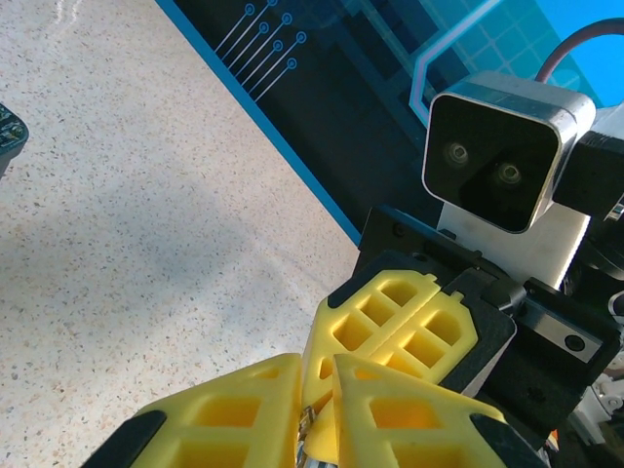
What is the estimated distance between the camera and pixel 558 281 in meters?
0.145

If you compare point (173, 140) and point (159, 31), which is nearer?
point (173, 140)

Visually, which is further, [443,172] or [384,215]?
[384,215]

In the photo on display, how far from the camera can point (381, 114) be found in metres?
0.631

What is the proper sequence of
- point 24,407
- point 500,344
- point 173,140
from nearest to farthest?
point 500,344 → point 24,407 → point 173,140

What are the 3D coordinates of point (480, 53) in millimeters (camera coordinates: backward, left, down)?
(-552, -247, -265)

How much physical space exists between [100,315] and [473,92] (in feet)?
0.938

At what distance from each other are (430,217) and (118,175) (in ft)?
1.658

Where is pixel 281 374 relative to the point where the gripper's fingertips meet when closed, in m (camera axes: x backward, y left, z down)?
(0.016, 0.008, -0.005)

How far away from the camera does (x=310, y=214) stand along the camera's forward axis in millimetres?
603

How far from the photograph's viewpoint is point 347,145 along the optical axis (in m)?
0.670

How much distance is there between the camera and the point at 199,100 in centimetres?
53.8

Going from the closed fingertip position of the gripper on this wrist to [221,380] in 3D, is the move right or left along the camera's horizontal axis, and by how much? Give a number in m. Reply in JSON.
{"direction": "left", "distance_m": 0.019}

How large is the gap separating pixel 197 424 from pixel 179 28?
2.269 ft

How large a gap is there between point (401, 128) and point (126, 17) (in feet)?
1.430

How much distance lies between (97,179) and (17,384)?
18.3 cm

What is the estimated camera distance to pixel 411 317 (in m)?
0.124

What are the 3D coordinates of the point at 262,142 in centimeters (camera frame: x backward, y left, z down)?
(-61.2, 7.9, -14.6)

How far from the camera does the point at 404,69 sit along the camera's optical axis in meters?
0.593

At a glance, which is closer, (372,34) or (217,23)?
(372,34)

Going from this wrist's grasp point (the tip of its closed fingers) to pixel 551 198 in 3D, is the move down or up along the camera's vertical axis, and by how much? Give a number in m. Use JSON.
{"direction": "up", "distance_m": 0.046}

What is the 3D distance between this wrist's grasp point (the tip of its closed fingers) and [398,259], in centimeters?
6.5

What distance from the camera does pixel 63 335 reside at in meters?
0.257

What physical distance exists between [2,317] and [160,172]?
210mm

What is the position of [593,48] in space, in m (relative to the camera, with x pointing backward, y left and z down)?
(-0.501, -0.375, -0.247)

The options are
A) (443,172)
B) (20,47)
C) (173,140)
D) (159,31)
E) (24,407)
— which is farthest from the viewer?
(159,31)

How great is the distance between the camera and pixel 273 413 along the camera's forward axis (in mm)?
63
